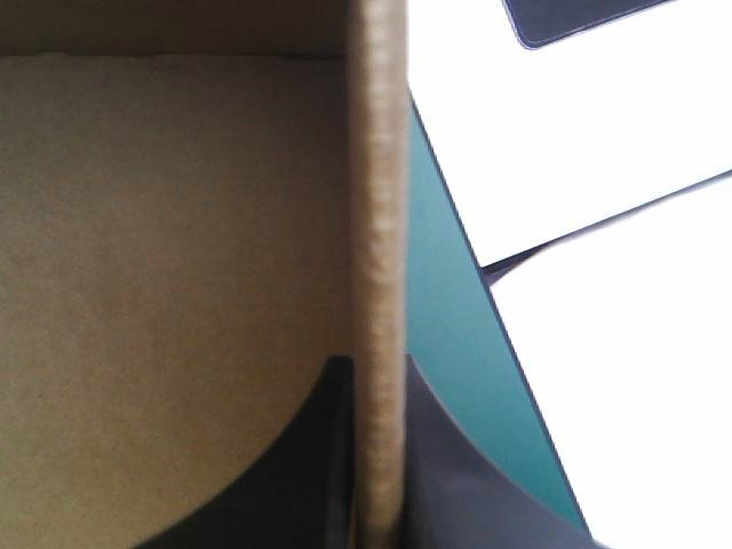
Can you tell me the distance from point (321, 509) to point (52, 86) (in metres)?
0.15

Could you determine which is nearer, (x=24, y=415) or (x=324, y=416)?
(x=324, y=416)

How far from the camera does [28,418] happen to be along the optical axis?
6.99 inches

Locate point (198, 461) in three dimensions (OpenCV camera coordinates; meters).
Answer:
(-0.053, 0.068, 0.181)

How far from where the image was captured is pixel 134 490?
0.595ft

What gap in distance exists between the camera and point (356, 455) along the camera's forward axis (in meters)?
0.08

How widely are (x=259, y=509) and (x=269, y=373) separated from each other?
113 mm

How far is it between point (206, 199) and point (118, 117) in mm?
34

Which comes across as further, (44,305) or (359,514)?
(44,305)

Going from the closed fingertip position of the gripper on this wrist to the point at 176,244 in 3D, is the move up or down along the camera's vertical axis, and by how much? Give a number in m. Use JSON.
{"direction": "up", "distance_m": 0.033}

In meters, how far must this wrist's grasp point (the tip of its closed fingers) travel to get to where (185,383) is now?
0.08

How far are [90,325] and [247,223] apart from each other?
5.7 cm

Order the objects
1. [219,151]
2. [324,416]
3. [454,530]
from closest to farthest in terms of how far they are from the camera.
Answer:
[454,530], [324,416], [219,151]

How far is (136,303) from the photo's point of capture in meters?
0.17

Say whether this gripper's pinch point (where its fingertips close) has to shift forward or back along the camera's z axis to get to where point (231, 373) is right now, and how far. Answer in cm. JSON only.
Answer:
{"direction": "forward", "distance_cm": 5.5}

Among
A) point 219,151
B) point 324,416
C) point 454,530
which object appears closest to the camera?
point 454,530

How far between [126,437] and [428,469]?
0.14m

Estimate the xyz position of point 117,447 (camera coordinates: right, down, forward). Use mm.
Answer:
(-78, 63, 179)

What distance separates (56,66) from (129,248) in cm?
5.5

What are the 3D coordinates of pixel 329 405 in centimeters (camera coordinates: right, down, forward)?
(-0.6, 2.6, 9.5)

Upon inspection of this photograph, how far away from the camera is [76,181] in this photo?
0.548 feet

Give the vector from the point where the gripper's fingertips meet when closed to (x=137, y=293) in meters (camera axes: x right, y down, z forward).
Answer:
(-0.070, -0.018, 0.050)

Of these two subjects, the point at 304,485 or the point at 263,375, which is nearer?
the point at 304,485

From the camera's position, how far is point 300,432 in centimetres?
8.7

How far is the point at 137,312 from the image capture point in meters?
0.17

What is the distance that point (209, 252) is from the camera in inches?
6.75

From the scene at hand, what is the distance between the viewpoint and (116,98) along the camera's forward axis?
164 mm
